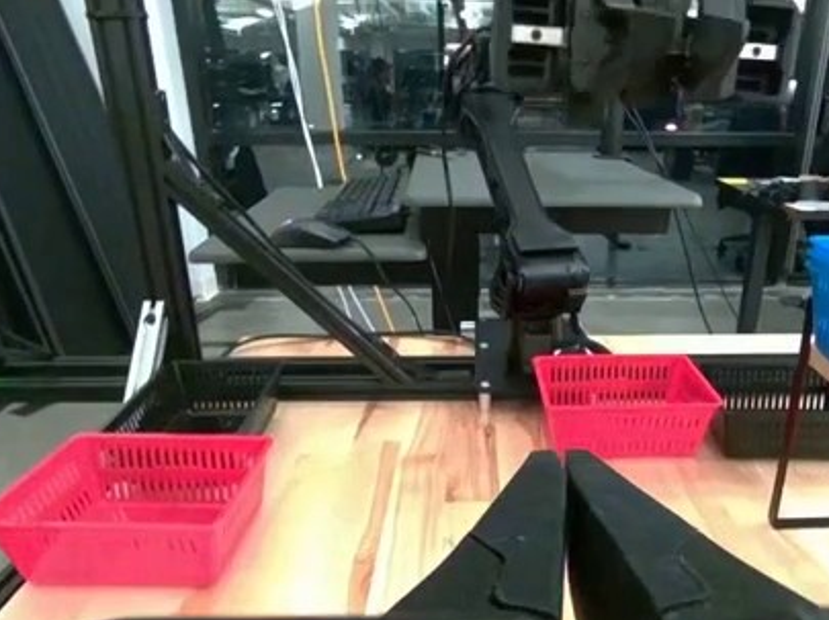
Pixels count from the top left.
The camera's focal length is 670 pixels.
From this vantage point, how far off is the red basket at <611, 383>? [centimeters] 65.9
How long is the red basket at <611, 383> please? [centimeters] 17.1
